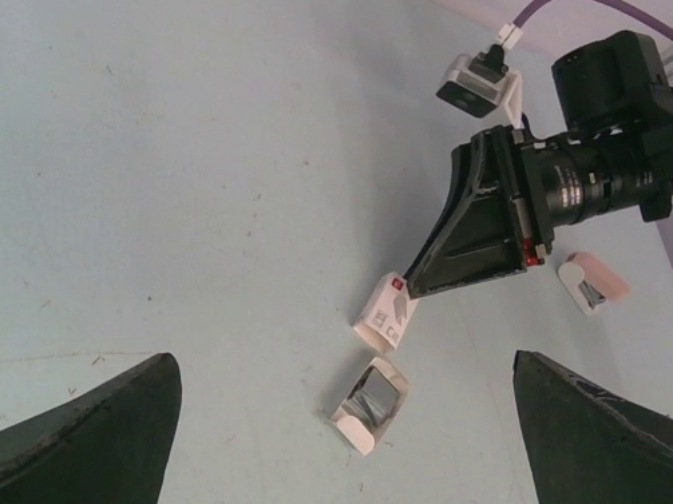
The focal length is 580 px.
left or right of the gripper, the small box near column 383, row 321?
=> right
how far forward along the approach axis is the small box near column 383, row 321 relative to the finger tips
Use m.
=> 0.165
